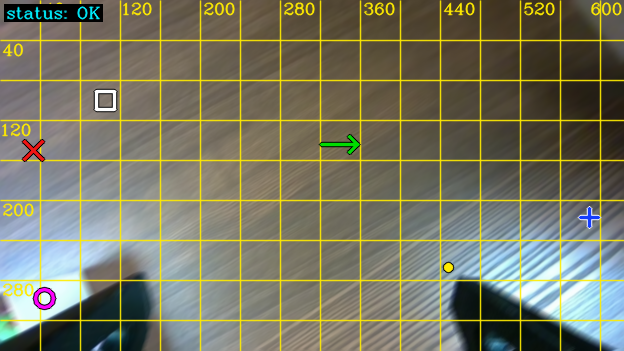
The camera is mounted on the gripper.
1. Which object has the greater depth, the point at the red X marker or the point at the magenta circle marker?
The point at the red X marker.
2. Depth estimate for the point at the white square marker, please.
38.7 cm.
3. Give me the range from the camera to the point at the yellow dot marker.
35.7 cm.
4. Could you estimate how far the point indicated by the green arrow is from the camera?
37.8 cm.
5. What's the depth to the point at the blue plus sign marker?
36.6 cm.
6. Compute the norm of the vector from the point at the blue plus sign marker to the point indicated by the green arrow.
28.4 cm.
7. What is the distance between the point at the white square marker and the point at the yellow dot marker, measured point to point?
45.4 cm.
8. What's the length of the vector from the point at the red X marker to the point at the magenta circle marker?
18.8 cm.
